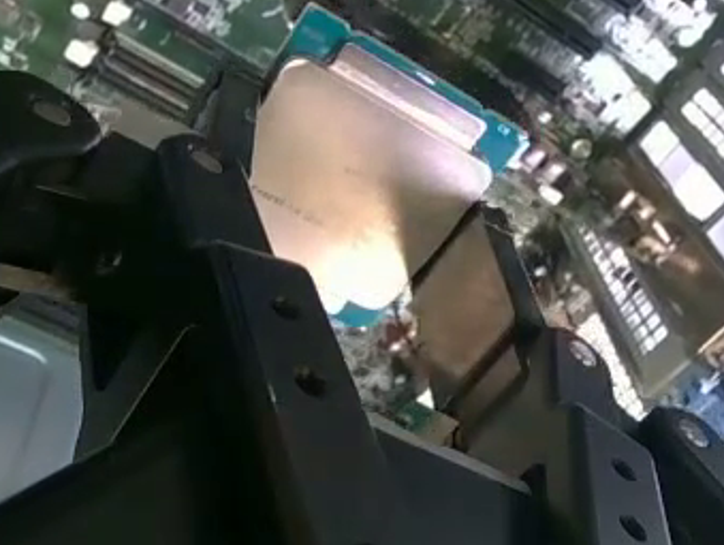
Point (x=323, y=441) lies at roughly 2.9 inches from the camera.
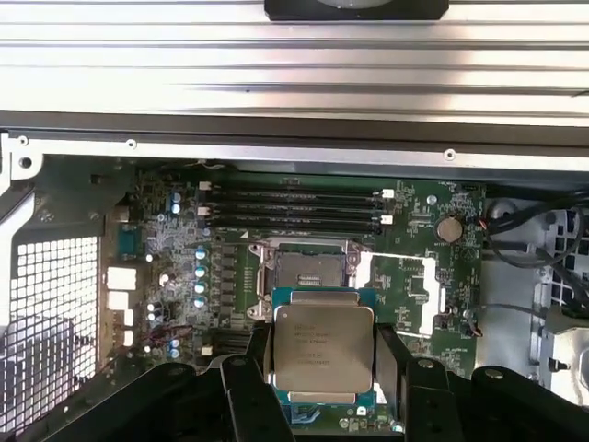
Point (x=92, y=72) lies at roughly 6.3 inches from the camera.
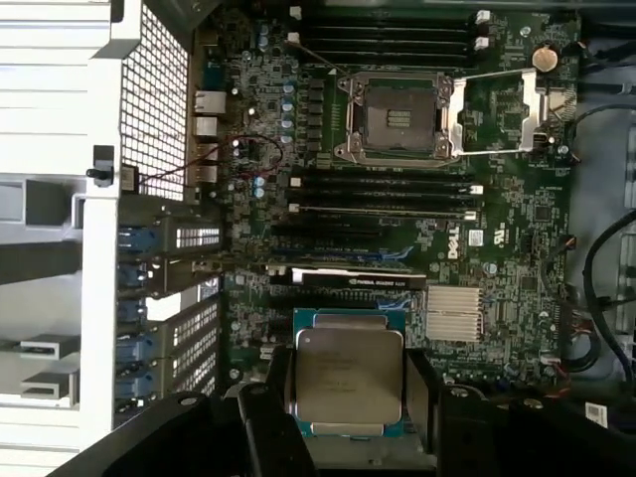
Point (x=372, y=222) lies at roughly 13.0 inches from the camera.
